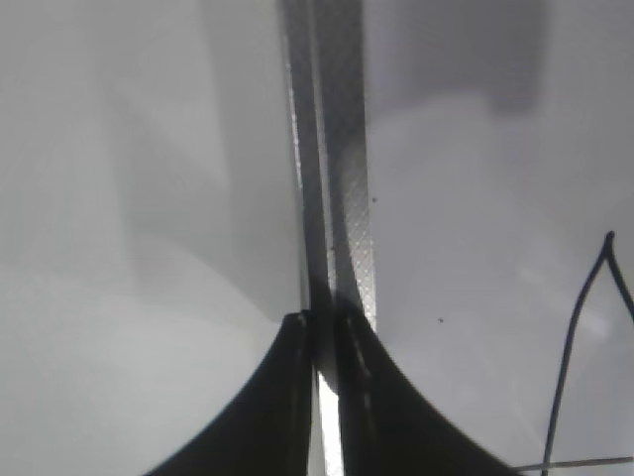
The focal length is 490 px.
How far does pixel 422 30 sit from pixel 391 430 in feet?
0.361

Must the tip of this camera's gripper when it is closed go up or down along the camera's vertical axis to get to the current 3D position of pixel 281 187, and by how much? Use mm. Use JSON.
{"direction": "up", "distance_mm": 46}

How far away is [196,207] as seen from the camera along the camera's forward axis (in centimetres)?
15.1

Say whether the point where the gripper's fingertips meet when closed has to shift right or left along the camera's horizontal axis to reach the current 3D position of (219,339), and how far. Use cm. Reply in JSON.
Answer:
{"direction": "left", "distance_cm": 3.6}

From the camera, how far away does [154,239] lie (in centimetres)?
15.3

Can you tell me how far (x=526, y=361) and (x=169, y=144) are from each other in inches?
5.71

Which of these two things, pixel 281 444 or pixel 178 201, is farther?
pixel 178 201

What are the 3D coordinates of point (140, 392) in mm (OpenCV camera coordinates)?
(-61, 59, 170)

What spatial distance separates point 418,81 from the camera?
14.2 cm

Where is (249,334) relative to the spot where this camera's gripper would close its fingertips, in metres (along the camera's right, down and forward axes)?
(-0.026, 0.003, 0.047)

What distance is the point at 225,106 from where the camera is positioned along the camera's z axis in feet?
0.466

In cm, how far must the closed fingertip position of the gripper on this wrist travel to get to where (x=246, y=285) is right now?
5.2

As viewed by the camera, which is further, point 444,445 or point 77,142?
point 77,142

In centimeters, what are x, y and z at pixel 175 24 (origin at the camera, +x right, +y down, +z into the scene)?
(-3.9, -5.4, 13.5)

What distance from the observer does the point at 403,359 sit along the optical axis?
0.171 m

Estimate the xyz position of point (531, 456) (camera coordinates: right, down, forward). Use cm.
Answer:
(8.3, 9.1, 19.0)

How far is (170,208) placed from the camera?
15.0 cm

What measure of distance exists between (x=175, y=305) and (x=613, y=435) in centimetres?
17.7

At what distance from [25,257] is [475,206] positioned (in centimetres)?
14.2

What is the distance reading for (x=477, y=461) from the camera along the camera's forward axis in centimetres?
6.4

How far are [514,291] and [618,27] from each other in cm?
8.8

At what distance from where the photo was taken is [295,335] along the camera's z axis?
0.332 feet

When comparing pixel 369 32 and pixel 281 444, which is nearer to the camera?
pixel 281 444

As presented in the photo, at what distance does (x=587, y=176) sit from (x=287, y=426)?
0.136m

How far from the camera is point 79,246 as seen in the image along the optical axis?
151 millimetres
